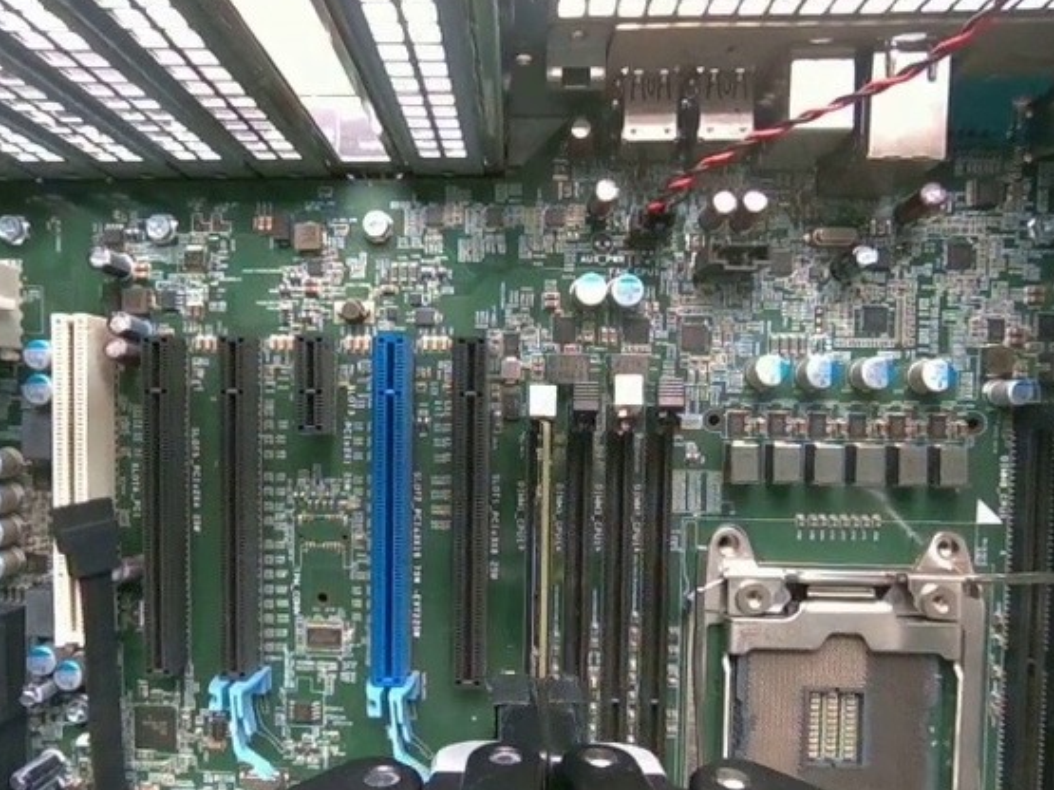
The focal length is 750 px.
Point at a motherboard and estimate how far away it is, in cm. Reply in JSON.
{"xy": [428, 441], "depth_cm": 19.9}
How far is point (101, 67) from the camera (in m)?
0.14
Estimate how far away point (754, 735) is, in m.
0.19
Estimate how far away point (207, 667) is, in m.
0.20
